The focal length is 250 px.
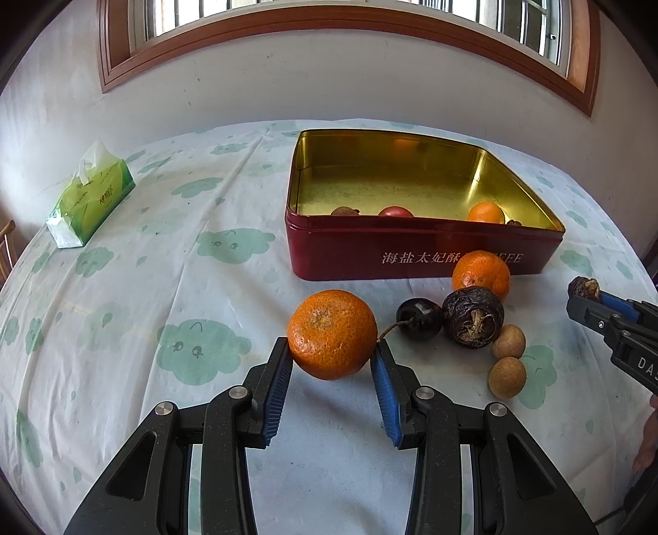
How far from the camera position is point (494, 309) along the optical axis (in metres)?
0.116

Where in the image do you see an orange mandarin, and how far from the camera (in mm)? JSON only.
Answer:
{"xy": [332, 334], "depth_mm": 102}

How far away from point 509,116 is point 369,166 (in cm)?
56.4

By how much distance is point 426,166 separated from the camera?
28.4cm

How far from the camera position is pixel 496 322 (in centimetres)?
11.6

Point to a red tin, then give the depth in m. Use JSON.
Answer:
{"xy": [411, 251], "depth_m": 0.153}

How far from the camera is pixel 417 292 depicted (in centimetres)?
16.6

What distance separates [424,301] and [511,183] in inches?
8.19

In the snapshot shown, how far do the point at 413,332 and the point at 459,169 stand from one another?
0.860ft

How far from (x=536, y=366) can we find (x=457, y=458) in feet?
0.440

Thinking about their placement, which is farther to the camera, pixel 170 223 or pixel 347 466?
pixel 170 223

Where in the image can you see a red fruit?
(396, 211)

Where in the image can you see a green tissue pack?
(91, 202)

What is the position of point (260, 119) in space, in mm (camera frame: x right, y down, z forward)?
(-177, -401, 529)

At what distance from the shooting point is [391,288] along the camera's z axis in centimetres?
16.8

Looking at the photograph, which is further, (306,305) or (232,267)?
(232,267)

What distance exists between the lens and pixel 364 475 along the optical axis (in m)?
0.093

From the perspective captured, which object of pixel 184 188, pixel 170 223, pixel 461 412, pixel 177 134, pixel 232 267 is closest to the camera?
pixel 461 412

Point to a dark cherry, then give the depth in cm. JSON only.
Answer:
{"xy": [420, 319], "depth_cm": 13.0}

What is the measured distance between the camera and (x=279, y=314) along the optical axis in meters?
0.153

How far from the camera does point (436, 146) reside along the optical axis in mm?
262

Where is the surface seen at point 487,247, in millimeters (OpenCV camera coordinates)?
(110, -22, 152)
